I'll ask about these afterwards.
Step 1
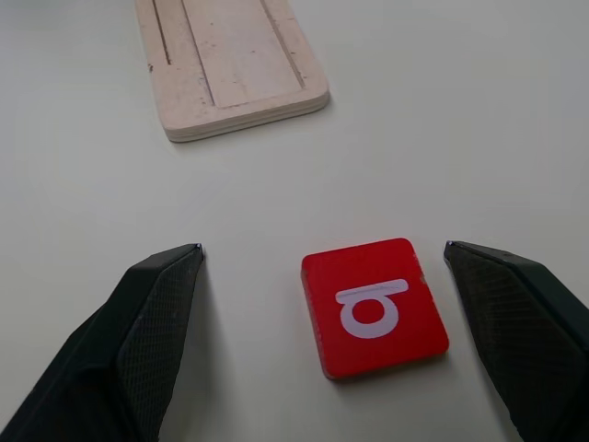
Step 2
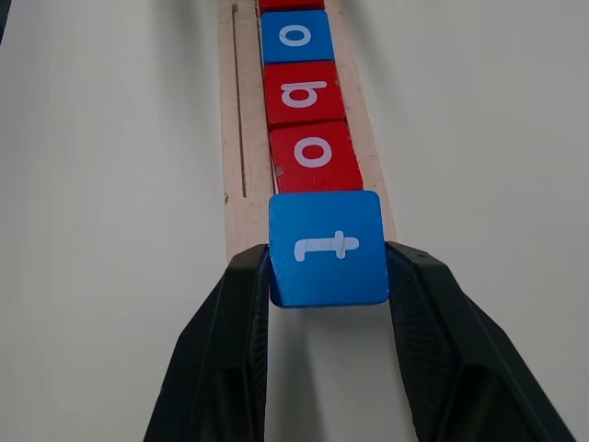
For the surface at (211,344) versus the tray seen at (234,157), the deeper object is the tray seen at (234,157).
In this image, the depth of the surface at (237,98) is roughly 14.6 cm.
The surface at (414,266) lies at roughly 7.8 cm from the camera.
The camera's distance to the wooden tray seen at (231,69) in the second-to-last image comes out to 13.1 cm.
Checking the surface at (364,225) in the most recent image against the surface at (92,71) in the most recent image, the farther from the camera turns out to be the surface at (92,71) in the most recent image.
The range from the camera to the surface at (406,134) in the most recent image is 14.9 cm.
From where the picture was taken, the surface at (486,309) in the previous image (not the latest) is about 8.0 cm away.
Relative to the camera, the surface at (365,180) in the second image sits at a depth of 13.3 cm.
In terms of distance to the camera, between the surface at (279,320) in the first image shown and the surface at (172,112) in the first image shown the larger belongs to the surface at (172,112) in the first image shown.
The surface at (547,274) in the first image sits 7.0 cm from the camera.
